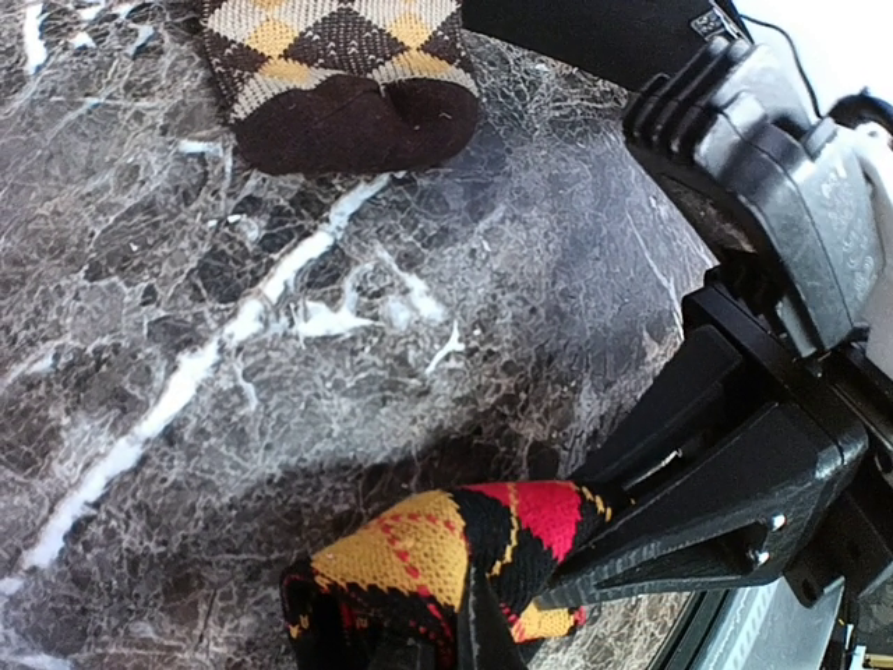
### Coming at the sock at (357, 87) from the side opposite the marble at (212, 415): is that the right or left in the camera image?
right

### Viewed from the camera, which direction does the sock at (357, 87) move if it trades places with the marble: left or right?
left

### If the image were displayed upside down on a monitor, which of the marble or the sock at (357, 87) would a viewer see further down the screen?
the sock

